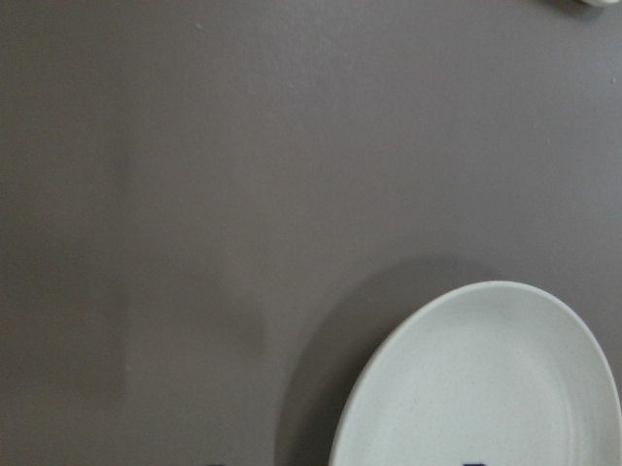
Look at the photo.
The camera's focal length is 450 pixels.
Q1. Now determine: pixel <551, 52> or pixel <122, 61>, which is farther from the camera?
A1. pixel <551, 52>

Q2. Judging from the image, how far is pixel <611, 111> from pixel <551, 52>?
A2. 6.3 centimeters

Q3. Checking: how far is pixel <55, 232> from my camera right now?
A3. 16.4 centimeters

